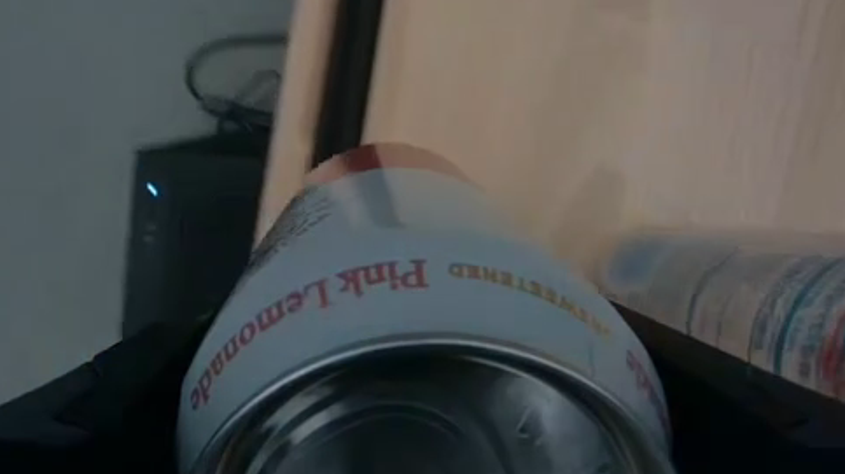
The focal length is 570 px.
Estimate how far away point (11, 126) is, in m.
1.125
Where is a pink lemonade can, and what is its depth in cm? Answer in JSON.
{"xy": [425, 338], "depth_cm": 5.8}
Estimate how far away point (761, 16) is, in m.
0.214
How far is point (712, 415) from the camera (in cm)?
6.7
